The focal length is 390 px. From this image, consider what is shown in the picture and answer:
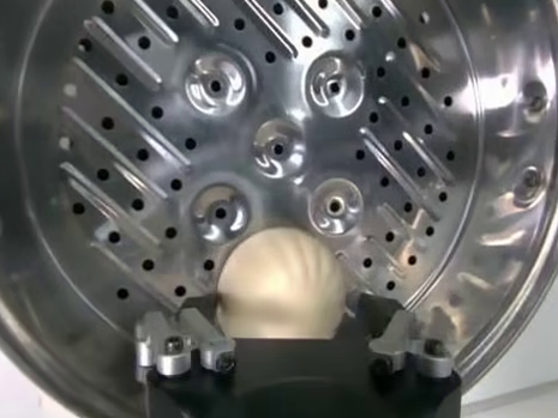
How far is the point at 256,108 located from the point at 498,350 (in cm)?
18.1

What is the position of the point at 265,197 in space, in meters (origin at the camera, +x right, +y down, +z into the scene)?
(-0.008, -0.007, 0.233)

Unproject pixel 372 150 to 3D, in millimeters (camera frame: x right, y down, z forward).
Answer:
(58, -37, 246)

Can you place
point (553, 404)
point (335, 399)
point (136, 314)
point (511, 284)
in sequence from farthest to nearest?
point (553, 404)
point (136, 314)
point (511, 284)
point (335, 399)

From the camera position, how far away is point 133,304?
238 mm

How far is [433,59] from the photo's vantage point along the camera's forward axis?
0.248m

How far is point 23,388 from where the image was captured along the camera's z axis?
34.8 centimetres

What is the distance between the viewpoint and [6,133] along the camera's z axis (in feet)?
0.570

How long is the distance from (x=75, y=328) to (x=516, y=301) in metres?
0.227

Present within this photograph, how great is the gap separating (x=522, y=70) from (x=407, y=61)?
6.3 cm

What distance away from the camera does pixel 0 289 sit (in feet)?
0.511

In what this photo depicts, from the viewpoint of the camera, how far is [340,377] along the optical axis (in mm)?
141

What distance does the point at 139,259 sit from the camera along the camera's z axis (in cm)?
22.2

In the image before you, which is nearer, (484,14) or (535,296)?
(535,296)

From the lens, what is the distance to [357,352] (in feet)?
0.513

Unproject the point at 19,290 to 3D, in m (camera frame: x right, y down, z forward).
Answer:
(-0.111, 0.035, 0.164)

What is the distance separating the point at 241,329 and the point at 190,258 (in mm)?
52

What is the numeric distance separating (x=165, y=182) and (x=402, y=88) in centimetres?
15.6

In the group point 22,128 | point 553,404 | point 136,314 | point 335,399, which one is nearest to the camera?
point 335,399

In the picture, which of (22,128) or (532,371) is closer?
(22,128)

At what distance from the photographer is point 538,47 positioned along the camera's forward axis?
0.207m

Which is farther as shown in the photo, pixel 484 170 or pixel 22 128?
pixel 484 170

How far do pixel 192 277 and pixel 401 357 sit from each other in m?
0.133
